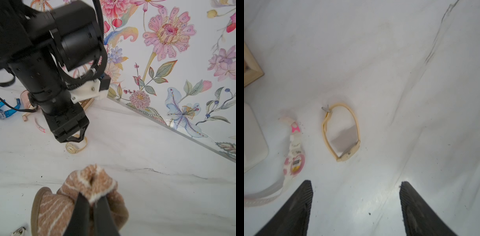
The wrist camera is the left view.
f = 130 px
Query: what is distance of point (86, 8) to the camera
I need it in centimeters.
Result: 13.7
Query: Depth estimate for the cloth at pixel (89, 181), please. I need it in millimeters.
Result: 84
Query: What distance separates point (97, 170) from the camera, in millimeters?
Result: 90
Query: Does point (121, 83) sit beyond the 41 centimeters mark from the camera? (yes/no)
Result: Yes
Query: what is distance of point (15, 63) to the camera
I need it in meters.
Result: 0.117
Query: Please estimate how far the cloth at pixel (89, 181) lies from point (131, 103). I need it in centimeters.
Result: 59.0
